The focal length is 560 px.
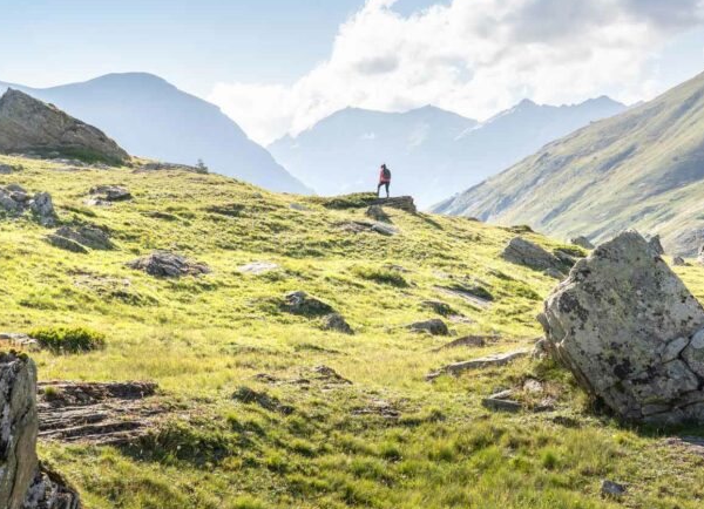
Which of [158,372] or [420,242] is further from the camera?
[420,242]

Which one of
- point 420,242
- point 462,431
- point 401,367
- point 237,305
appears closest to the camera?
point 462,431

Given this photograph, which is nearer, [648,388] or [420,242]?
[648,388]

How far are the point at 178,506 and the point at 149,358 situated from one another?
11.6 metres

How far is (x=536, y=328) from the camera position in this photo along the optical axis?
39648 millimetres

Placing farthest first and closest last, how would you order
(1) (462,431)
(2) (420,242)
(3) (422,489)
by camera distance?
(2) (420,242)
(1) (462,431)
(3) (422,489)

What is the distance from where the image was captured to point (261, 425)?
1644 centimetres

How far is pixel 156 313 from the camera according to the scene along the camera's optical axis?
102 feet

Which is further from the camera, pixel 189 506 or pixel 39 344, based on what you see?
pixel 39 344

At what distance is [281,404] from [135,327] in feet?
42.6

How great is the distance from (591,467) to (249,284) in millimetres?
28499

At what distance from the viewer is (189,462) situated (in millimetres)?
14022

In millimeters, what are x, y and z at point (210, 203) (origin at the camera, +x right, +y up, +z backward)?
(-16549, 5977, -65819)

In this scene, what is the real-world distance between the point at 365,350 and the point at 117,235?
27.5m

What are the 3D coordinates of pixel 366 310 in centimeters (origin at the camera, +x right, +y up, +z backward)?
(103, -390, -3919)

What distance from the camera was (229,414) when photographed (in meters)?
16.3

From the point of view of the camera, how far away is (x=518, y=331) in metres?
38.3

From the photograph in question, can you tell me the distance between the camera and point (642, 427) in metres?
17.7

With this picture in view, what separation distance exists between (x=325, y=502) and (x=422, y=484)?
9.04ft

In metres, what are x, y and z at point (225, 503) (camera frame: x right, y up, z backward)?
(-2.86, -5.65, -12.81)

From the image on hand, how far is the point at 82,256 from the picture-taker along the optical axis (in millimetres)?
39317

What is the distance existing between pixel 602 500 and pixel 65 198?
54935 millimetres

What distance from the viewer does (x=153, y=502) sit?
12.0m
